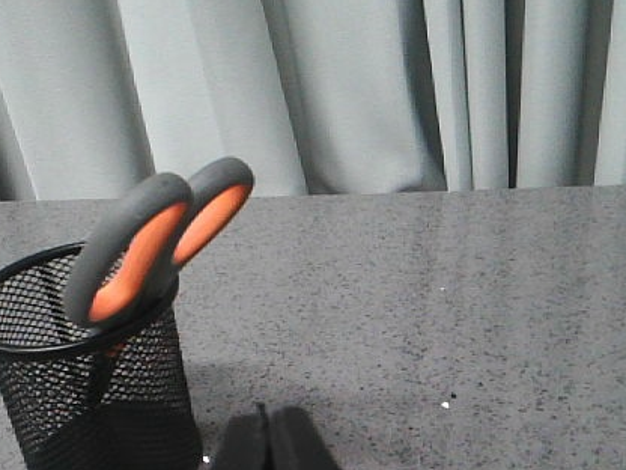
measured depth of the spot at <300, 65> = 0.612 m.
foreground pick, the spot at <399, 312> vs the spot at <185, 53> = The spot at <399, 312>.
camera range to the spot at <125, 121> = 0.636 m.
the spot at <339, 279> observed depth = 0.482 m.
the spot at <480, 436> vs the spot at <88, 124> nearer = The spot at <480, 436>.
